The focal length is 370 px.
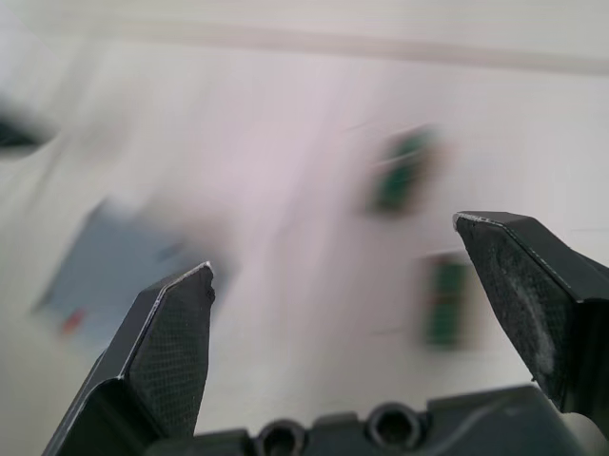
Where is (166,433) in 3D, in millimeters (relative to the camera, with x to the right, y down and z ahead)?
(-26, 37, 67)

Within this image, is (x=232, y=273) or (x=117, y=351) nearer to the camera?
(x=117, y=351)

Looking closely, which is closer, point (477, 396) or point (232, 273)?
point (477, 396)

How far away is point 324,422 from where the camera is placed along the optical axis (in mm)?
64

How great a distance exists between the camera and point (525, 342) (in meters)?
0.075

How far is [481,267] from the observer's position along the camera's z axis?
9.3 centimetres

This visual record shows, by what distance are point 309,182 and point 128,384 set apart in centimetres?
18.1

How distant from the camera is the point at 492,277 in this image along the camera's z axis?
0.286 ft

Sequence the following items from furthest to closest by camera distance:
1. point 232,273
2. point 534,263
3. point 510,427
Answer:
point 232,273, point 534,263, point 510,427

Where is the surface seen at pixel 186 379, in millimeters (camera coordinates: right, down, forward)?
(-25, 32, 78)

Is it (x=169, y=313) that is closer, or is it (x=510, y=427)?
(x=510, y=427)

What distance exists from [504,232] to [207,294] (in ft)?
0.248

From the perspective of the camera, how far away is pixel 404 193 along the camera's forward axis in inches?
8.25

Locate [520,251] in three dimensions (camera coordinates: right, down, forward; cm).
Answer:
(4.2, 0.5, 7.3)

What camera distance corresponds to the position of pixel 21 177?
30.2cm

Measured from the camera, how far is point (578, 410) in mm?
64

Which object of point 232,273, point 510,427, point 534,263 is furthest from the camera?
point 232,273

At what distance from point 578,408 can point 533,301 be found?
19 millimetres

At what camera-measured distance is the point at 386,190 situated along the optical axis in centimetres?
21.4

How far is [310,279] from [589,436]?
0.153m

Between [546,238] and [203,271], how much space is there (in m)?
0.083

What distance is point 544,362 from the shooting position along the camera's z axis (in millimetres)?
69
